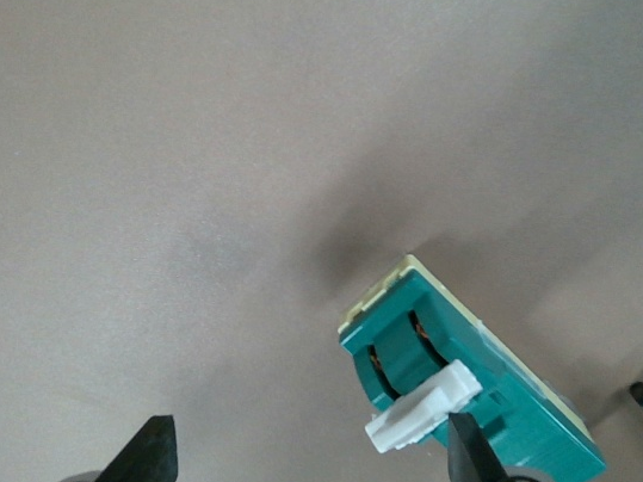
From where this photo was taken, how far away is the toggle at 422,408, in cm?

approx. 15.5 centimeters

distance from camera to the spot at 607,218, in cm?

approx. 18.5 centimeters

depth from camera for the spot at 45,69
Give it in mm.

approx. 199 millimeters

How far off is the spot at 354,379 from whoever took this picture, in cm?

approx. 22.1 centimeters

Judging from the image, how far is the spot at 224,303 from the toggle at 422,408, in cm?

approx. 10.6 centimeters

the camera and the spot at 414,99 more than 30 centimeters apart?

no

